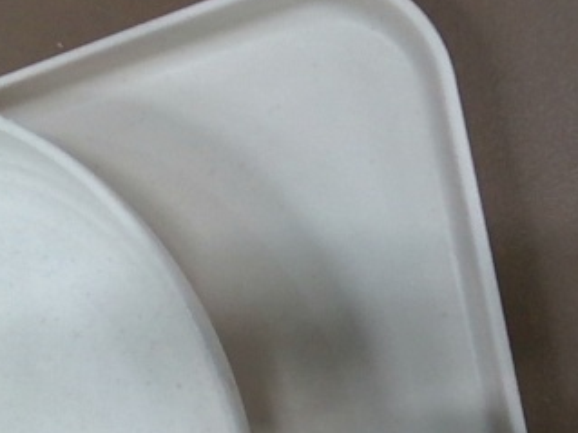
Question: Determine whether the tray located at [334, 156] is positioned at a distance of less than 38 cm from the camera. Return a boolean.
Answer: true

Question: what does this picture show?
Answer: a close-up of a round white plate sitting on a pale tray with a raised edge, on a brown surface.

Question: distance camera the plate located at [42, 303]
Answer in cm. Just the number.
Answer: 17.5

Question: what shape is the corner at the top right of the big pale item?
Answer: rounded, with a raised rim

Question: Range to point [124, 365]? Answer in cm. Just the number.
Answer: 16.8

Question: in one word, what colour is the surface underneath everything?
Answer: brown

